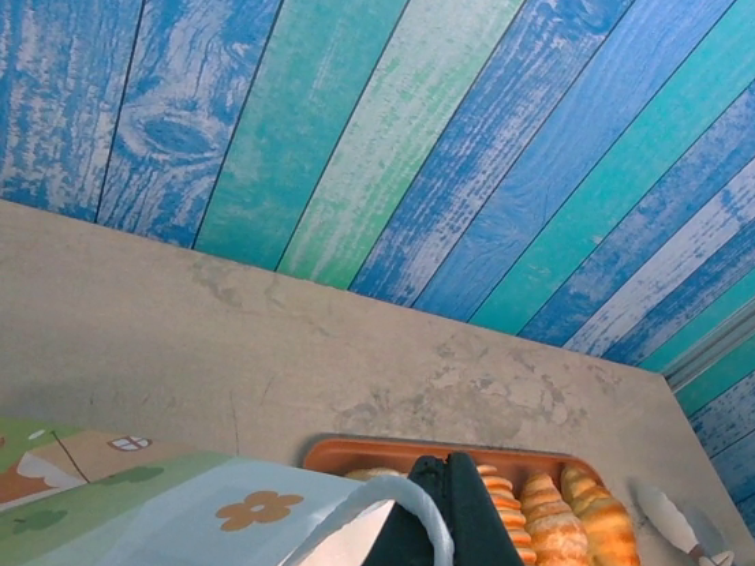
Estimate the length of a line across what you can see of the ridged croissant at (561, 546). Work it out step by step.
Actual size: about 5.2 cm
Edges: (536, 554), (586, 539)
Size in the image = sqrt((586 - 536)^2 + (554 - 539)^2) = 52 px
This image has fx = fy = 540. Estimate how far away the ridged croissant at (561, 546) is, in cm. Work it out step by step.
Distance from the camera = focal length * actual size / size in the image = 540 * 5.2 / 52 = 54.0 cm
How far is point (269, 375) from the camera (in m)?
0.513
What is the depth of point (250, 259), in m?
0.619
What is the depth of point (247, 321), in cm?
54.5
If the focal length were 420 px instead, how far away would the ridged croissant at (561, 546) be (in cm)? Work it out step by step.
Distance from the camera = focal length * actual size / size in the image = 420 * 5.2 / 52 = 42.0 cm
